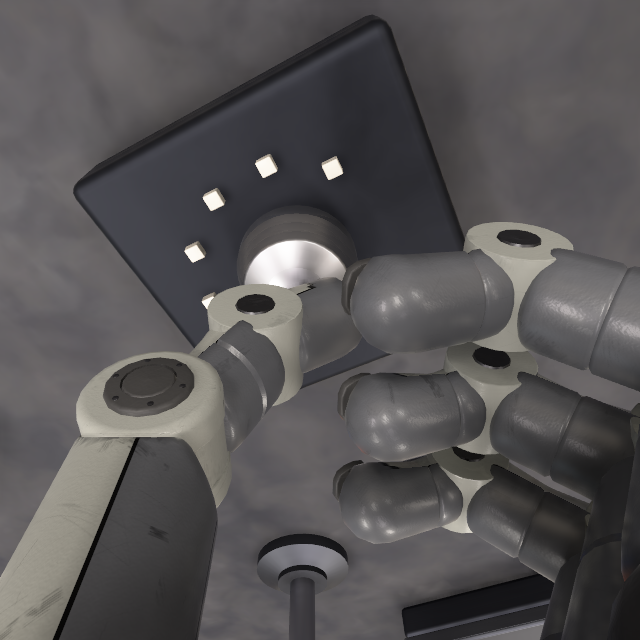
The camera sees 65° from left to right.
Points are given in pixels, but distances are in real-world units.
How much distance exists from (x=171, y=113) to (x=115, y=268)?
0.08 meters

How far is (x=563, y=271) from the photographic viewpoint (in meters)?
0.09

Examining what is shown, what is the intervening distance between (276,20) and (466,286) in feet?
0.47

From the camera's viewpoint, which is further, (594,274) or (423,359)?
(423,359)

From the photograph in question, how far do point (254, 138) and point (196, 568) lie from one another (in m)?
0.14

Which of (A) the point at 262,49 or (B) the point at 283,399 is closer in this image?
(B) the point at 283,399

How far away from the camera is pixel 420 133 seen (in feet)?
0.59

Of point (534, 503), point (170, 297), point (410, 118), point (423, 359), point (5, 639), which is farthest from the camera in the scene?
point (423, 359)

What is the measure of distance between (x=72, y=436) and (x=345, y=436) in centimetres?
16.4

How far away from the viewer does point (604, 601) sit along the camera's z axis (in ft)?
0.24

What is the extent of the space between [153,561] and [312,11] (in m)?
0.18

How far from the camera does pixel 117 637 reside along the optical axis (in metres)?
0.06

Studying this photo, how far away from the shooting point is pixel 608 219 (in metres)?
0.23

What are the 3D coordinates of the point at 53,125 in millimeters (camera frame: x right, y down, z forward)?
(-107, -78, 203)

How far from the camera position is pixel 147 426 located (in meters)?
0.09

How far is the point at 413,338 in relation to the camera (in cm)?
9.5

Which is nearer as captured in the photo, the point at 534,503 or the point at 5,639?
the point at 5,639

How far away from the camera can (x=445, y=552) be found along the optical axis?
1.243 feet

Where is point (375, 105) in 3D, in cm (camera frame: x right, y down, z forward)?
(1.9, -7.4, 17.3)

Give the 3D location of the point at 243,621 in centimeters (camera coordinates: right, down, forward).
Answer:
(-6.6, 25.8, 43.2)

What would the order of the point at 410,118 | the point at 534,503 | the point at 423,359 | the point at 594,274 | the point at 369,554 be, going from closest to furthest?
the point at 594,274
the point at 534,503
the point at 410,118
the point at 423,359
the point at 369,554

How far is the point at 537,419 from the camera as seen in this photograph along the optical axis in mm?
108

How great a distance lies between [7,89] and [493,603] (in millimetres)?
449
